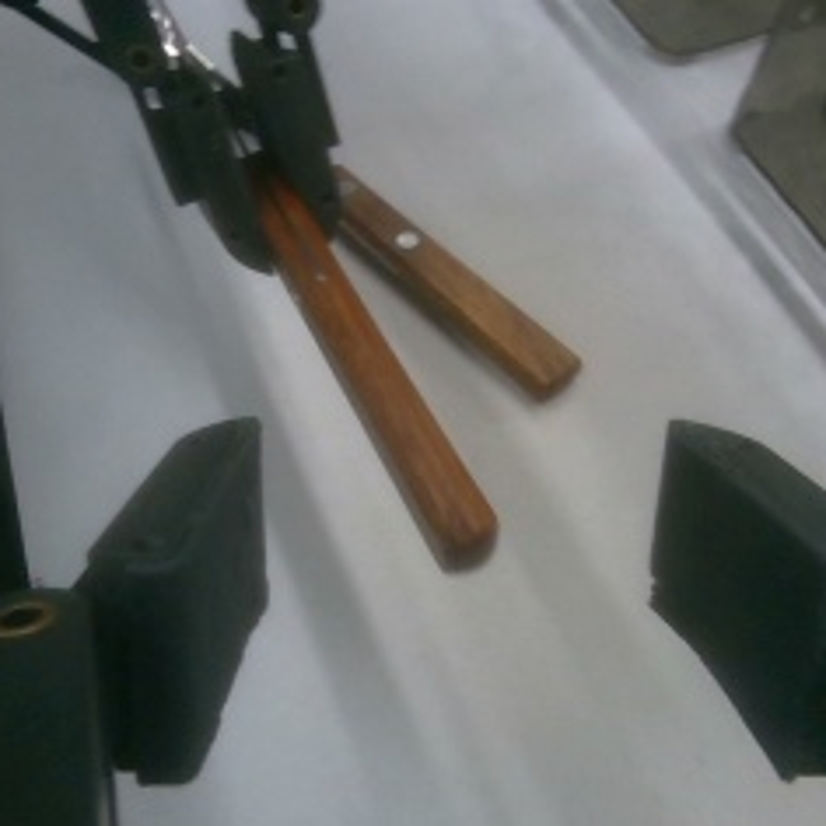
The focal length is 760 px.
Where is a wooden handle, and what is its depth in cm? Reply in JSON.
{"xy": [432, 274], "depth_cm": 21.4}
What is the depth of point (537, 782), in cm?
16.4
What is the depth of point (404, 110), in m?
0.262
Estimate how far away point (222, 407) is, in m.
0.207
